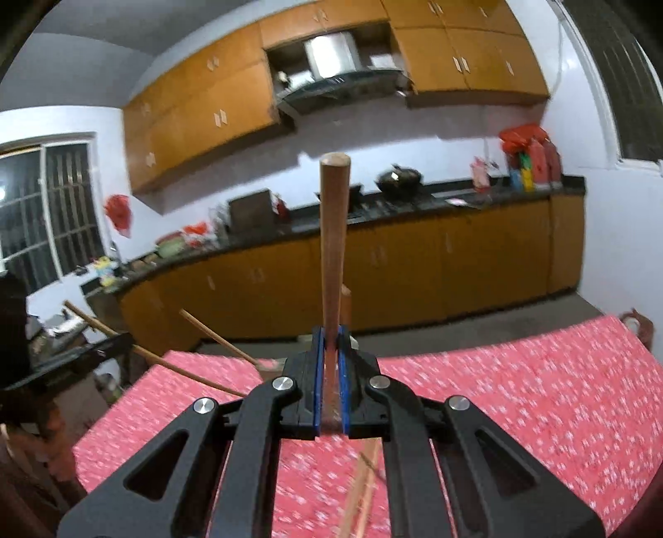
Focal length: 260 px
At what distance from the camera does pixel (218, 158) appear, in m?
1.859
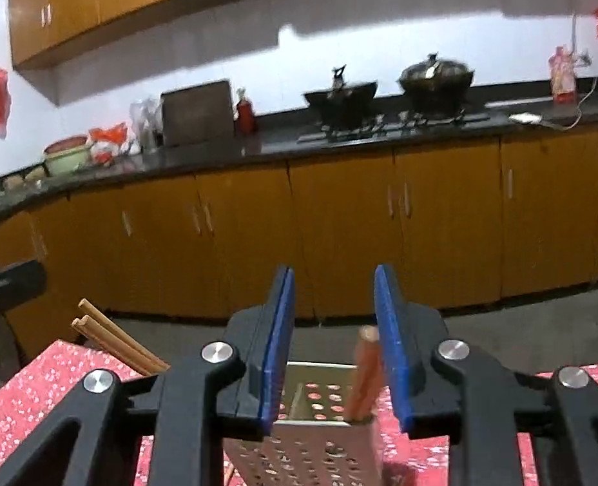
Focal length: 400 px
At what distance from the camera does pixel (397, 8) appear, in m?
1.544
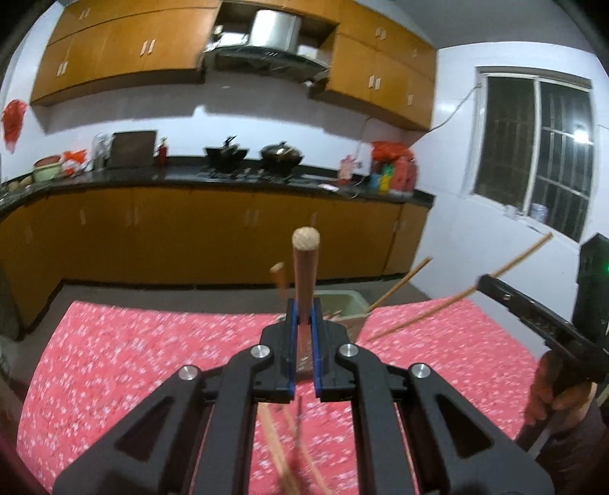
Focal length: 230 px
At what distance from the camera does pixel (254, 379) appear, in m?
0.067
